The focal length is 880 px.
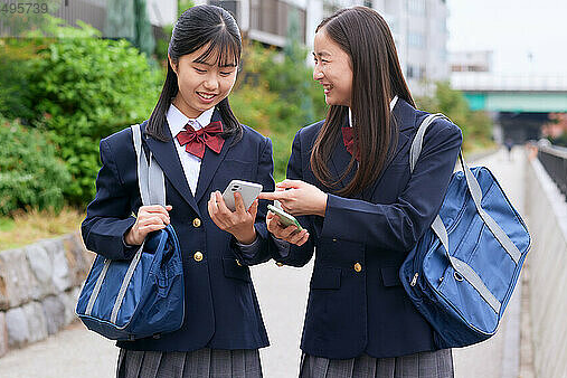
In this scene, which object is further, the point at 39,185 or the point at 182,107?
the point at 39,185

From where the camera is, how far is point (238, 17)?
21307 mm

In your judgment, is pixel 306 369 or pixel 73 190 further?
pixel 73 190

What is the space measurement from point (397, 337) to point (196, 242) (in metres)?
0.71

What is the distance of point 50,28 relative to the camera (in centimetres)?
1076

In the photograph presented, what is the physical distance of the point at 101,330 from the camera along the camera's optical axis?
269 centimetres

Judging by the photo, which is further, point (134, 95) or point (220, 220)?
point (134, 95)

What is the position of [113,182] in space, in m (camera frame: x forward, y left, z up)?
(2.88, 0.56, 0.02)

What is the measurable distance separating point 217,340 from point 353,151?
0.75 meters

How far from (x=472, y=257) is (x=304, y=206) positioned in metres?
0.55

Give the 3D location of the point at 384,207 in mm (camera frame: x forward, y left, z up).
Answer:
(2589, -298, -55)

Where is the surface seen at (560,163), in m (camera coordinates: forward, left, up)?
(12.60, -4.01, 0.36)

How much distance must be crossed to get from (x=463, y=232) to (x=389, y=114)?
43 centimetres

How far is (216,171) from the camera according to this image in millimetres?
2903

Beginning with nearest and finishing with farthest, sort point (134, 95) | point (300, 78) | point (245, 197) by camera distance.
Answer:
point (245, 197) < point (134, 95) < point (300, 78)

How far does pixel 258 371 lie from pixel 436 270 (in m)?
0.74

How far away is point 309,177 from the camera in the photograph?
2852 mm

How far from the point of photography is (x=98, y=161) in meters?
9.99

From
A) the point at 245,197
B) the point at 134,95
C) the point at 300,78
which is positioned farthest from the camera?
the point at 300,78

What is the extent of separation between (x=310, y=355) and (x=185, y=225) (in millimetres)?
588

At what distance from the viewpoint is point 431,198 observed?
2.61 m

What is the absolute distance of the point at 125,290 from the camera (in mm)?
2633

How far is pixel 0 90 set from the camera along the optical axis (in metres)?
9.85
